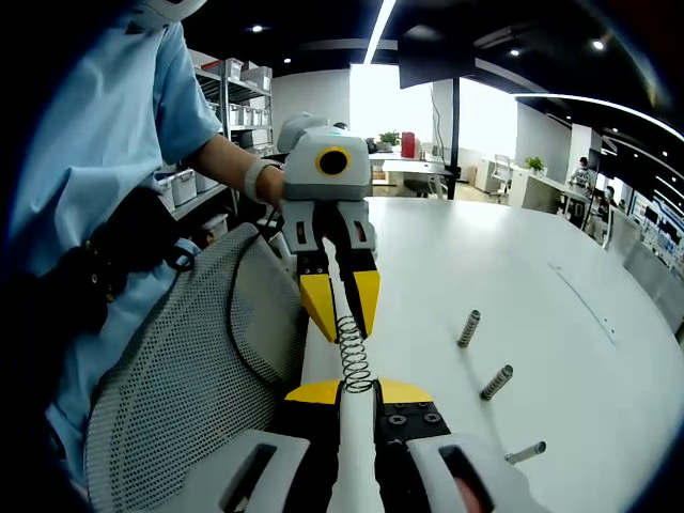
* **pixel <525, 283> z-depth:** 36.8 centimetres
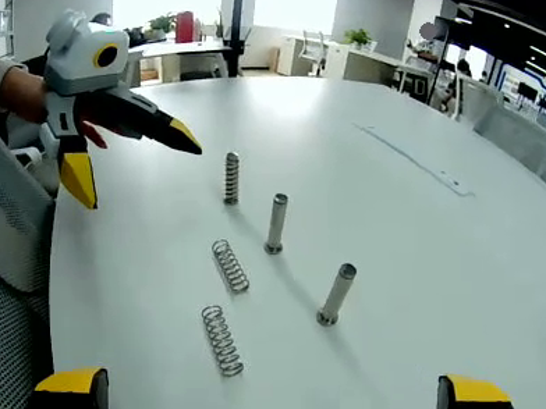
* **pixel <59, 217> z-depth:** 27.6 centimetres
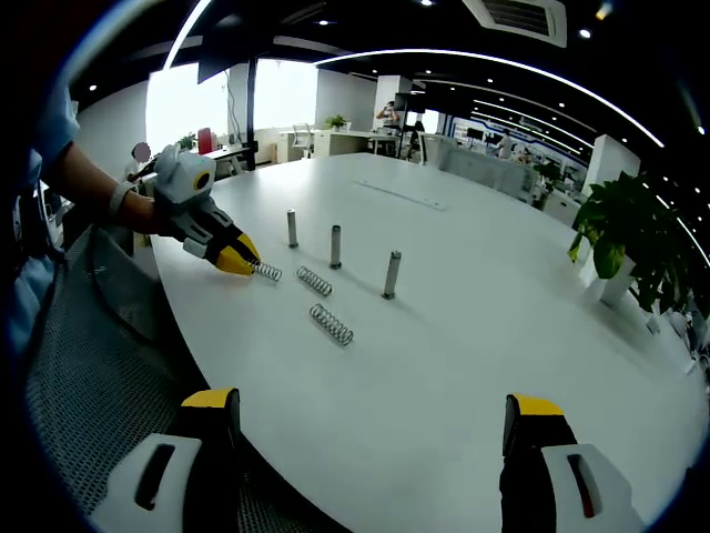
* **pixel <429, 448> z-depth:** 14.6 centimetres
